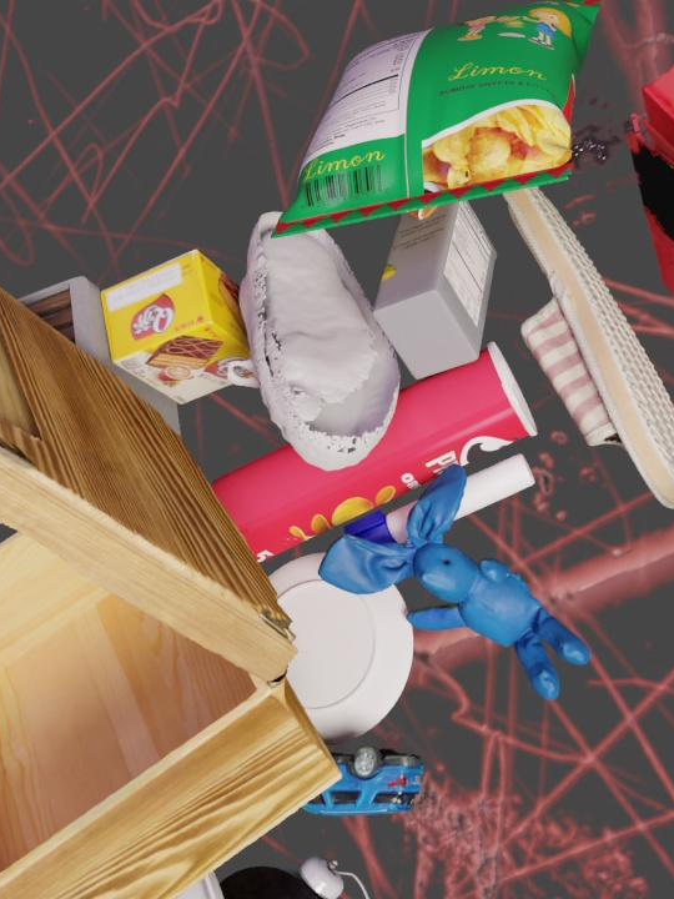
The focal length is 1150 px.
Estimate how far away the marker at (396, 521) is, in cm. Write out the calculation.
Edge pixels: (354, 536), (529, 465)
True size parallel to the image plane ≈ 12.9 cm
Size in pixels = √((529 − 354)² + (536 − 465)²) = 189 px
Depth = focal length × true size / size in pixels = 1150 × 12.9 / 189 = 78.5 cm
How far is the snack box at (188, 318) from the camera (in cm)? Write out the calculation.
Edge pixels: (163, 263), (191, 402)
True size parallel to the image plane ≈ 10.6 cm
Size in pixels = √((191 − 163)² + (402 − 263)²) = 142 px
Depth = focal length × true size / size in pixels = 1150 × 10.6 / 142 = 85.8 cm
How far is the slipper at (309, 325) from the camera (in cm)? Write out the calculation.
Edge pixels: (253, 226), (367, 455)
True size parallel to the image plane ≈ 17.8 cm
Size in pixels = √((367 − 253)² + (455 − 226)²) = 256 px
Depth = focal length × true size / size in pixels = 1150 × 17.8 / 256 = 80.0 cm
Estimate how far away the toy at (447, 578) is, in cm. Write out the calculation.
Edge pixels: (417, 498), (557, 698)
True size parallel to the image plane ≈ 15.7 cm
Size in pixels = √((557 − 417)² + (698 − 498)²) = 244 px
Depth = focal length × true size / size in pixels = 1150 × 15.7 / 244 = 74.0 cm
